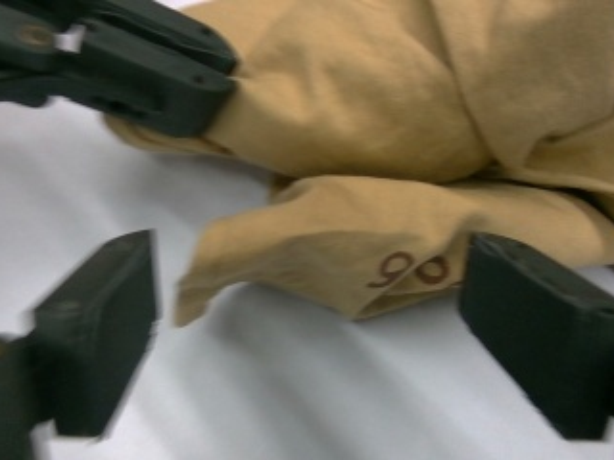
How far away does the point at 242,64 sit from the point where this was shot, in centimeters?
Looks like 12.1 centimeters.
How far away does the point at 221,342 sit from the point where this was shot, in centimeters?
Looks like 13.1 centimeters.
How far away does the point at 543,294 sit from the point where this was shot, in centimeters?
Looks like 6.8 centimeters.
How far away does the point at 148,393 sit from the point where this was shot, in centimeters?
Looks like 12.2 centimeters.
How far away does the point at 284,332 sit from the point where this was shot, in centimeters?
Looks like 13.4 centimeters.
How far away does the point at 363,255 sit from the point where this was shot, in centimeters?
Looks like 9.7 centimeters.
